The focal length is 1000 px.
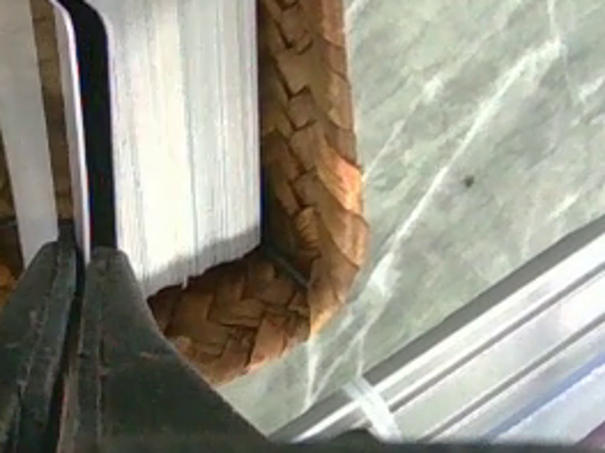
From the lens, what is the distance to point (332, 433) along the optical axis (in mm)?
360

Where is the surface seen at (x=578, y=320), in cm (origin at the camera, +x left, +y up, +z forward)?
(-10.3, -3.5, 41.4)

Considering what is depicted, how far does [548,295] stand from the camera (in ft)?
1.292

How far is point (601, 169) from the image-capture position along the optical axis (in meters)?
0.372

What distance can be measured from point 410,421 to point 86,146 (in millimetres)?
241

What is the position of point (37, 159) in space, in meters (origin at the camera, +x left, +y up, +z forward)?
(0.051, 0.013, 0.187)

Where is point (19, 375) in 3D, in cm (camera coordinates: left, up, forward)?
(2.6, -1.4, 9.1)

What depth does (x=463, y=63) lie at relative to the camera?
12.02 inches

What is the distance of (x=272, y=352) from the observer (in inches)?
7.91

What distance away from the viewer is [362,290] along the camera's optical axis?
1.097 feet

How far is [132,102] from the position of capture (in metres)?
0.176

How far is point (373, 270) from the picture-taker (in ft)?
1.089

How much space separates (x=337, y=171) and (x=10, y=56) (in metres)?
0.063

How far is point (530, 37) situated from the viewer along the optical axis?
0.316 meters
